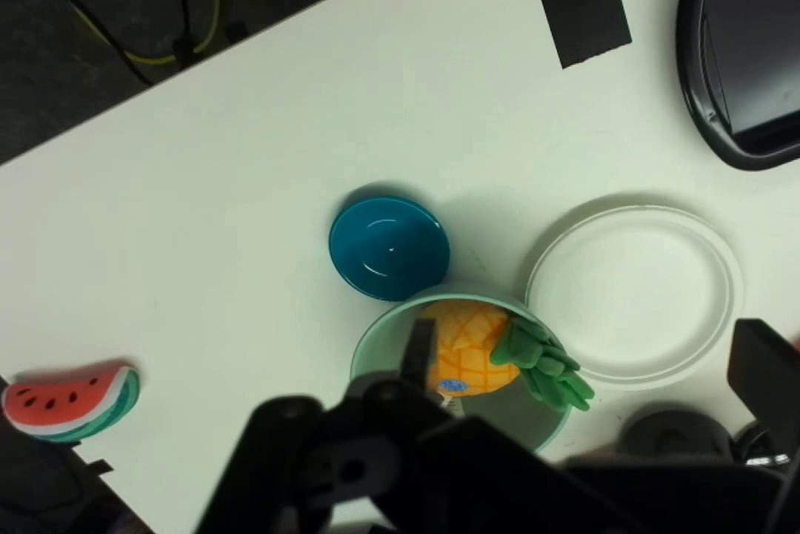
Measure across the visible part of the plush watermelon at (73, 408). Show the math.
Real size ~ 6.1 cm
Edge pixels: (67, 378), (80, 440)
Apparent size = sqrt((80 - 67)**2 + (440 - 378)**2) = 63 px
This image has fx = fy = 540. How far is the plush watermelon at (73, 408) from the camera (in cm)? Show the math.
Distance from the camera = focal length * real size / apparent size = 540 * 6.1 / 63 = 52.3 cm
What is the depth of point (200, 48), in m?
1.190
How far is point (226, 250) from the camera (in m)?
0.466
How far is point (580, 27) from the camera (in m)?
0.374
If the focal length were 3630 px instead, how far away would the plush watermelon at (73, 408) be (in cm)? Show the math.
Distance from the camera = focal length * real size / apparent size = 3630 * 6.1 / 63 = 351.5 cm
